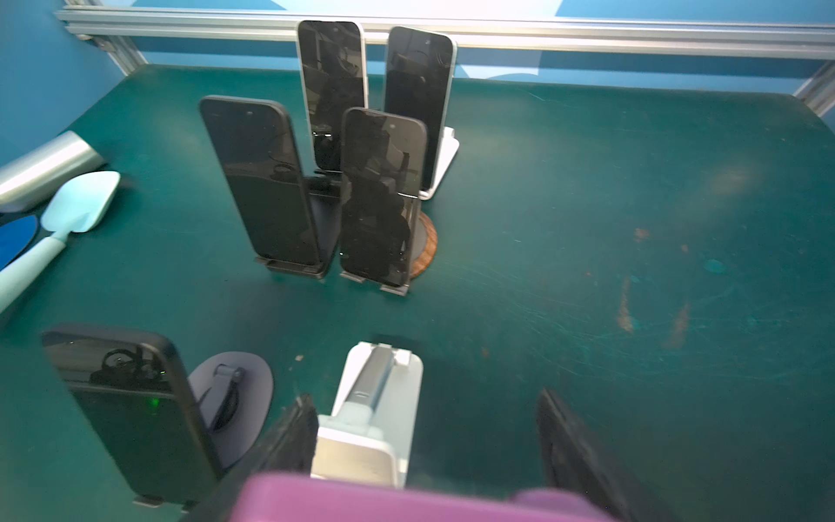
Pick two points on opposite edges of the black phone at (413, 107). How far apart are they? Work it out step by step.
Real span ≈ 6.8 cm
Endpoints: (383, 103), (445, 113)
Span in the image = √((445 - 383)² + (113 - 103)²) = 63 px
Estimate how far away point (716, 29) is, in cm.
38.4
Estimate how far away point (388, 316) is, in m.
0.29
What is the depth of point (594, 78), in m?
0.48
